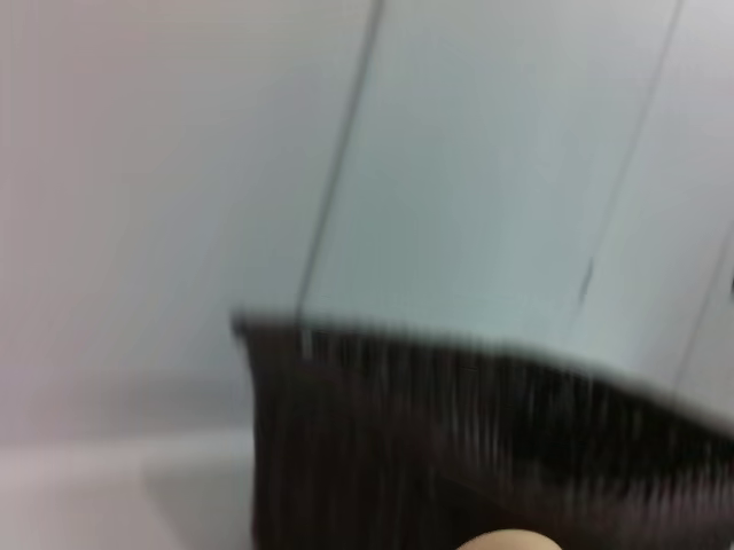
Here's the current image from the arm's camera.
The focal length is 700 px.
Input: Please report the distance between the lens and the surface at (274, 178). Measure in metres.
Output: The surface at (274, 178) sits about 0.428m away.
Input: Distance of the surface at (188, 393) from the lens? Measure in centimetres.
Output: Maybe 44.6cm.
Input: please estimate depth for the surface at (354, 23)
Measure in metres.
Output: 0.421m or so.
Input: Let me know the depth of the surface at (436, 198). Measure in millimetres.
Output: Roughly 520mm.
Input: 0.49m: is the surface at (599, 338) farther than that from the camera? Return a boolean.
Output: true
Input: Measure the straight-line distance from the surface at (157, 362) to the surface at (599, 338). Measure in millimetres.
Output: Roughly 489mm.
